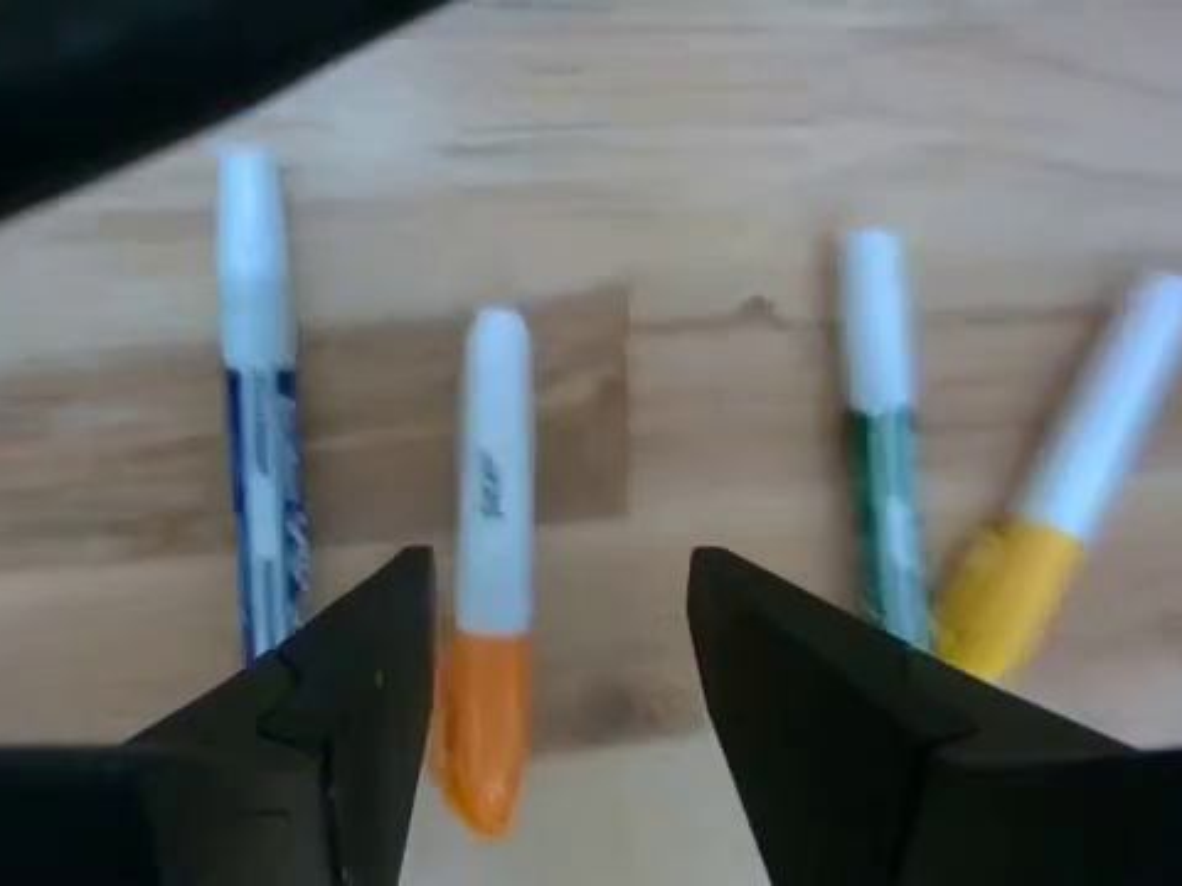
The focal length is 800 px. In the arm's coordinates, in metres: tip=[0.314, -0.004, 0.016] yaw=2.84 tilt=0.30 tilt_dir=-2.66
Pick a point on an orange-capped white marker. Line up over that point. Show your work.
Orange-capped white marker: at (483, 668)
Going straight down, the gripper lands at: (537, 554)
Gap right in the image: about -0.009 m
Gap up in the image: about -0.018 m
Image right, in the arm's axes = (cos(yaw), sin(yaw)) = (cos(2.84), sin(2.84)) = (-0.955, 0.297)
Image up, in the arm's axes = (-sin(yaw), cos(yaw)) = (-0.297, -0.955)
Move = gap right * image right + gap up * image up = -0.009 * (-0.955, 0.297) + (-0.018) * (-0.297, -0.955) = (0.014, 0.015) m
Goal = tip + move = (0.314, -0.004) + (0.014, 0.015) = (0.328, 0.011) m
Length of the move = sqrt(0.014^2 + 0.015^2) = 0.021 m
Lined up to begin with (within 0.02 m)? 0.021 >= 0.02, so no
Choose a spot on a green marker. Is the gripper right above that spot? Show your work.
Green marker: at (877, 353)
Going straight down, the gripper lands at: (537, 554)
Gap right in the image: about 0.058 m
Gap up in the image: about 0.032 m
Image right, in the arm's axes = (cos(yaw), sin(yaw)) = (cos(2.84), sin(2.84)) = (-0.955, 0.297)
Image up, in the arm's axes = (-sin(yaw), cos(yaw)) = (-0.297, -0.955)
Move = gap right * image right + gap up * image up = 0.058 * (-0.955, 0.297) + 0.032 * (-0.297, -0.955) = (-0.065, -0.013) m
Goal = tip + move = (0.314, -0.004) + (-0.065, -0.013) = (0.249, -0.017) m
Length of the move = sqrt((-0.065)^2 + (-0.013)^2) = 0.066 m
Lined up (within 0.02 m)? 0.066 >= 0.02, so no
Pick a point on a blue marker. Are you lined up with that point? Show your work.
Blue marker: at (254, 269)
Going straight down, the gripper lands at: (537, 554)
Gap right in the image: about -0.041 m
Gap up in the image: about 0.044 m
Image right, in the arm's axes = (cos(yaw), sin(yaw)) = (cos(2.84), sin(2.84)) = (-0.955, 0.297)
Image up, in the arm's axes = (-sin(yaw), cos(yaw)) = (-0.297, -0.955)
Move = gap right * image right + gap up * image up = -0.041 * (-0.955, 0.297) + 0.044 * (-0.297, -0.955) = (0.026, -0.054) m
Goal = tip + move = (0.314, -0.004) + (0.026, -0.054) = (0.340, -0.058) m
Length of the move = sqrt(0.026^2 + (-0.054)^2) = 0.060 m
Lined up (within 0.02 m)? 0.060 >= 0.02, so no
